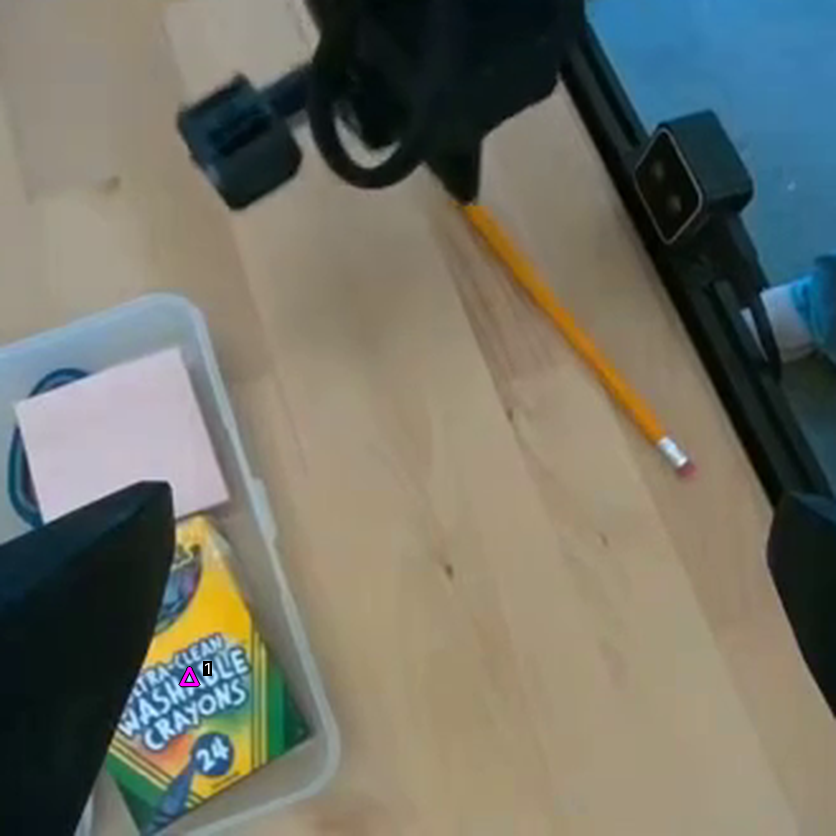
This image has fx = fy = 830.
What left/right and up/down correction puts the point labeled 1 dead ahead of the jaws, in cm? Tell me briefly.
You'd go 9.0 centimeters left and 15.5 centimeters down.
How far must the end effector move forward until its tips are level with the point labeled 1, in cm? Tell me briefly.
15.9 centimeters.
